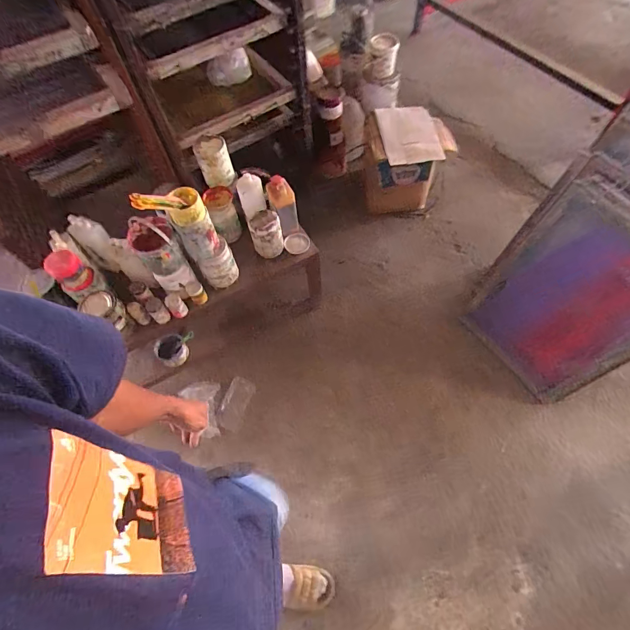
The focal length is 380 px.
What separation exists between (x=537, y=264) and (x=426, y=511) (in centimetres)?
90.8

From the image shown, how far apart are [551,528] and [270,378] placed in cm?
108.4

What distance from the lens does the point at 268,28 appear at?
4.316 feet

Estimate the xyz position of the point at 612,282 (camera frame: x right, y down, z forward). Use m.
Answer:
(0.876, -0.096, 1.106)

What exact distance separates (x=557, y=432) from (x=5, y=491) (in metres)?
1.583

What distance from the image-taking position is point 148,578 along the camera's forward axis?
25.5 centimetres

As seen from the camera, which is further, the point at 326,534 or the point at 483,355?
the point at 483,355

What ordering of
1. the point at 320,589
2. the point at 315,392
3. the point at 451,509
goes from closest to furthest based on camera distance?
the point at 320,589
the point at 451,509
the point at 315,392

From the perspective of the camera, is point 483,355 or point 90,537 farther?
point 483,355

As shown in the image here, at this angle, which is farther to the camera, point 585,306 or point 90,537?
point 585,306

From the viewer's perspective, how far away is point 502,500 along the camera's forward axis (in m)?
1.257

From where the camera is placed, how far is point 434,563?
1181mm

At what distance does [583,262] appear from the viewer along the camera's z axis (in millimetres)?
1152

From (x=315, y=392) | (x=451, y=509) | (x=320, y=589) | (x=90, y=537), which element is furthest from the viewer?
(x=315, y=392)

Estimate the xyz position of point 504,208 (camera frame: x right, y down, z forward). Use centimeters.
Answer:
(93.9, -52.9, 186.1)

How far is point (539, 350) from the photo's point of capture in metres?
1.336

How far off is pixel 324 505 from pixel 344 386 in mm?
422

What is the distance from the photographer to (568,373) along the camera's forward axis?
1.279 metres

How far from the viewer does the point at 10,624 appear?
6.68 inches

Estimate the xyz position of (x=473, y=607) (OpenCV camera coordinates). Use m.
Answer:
(0.474, 0.874, 1.121)

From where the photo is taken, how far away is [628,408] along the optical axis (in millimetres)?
1351

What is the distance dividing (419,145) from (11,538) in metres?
1.848

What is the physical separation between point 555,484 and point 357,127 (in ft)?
6.180
